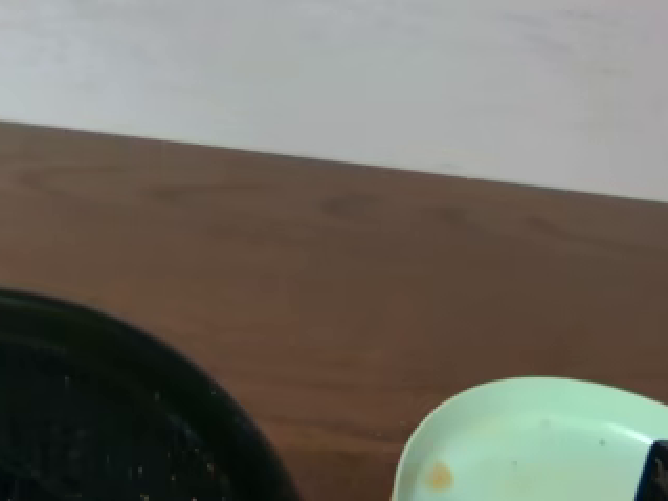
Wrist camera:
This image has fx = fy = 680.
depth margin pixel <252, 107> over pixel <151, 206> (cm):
8.4
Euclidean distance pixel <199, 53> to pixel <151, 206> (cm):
14.8
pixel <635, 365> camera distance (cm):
41.4
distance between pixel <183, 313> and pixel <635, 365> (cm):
27.1
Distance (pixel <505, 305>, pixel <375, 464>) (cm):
17.3
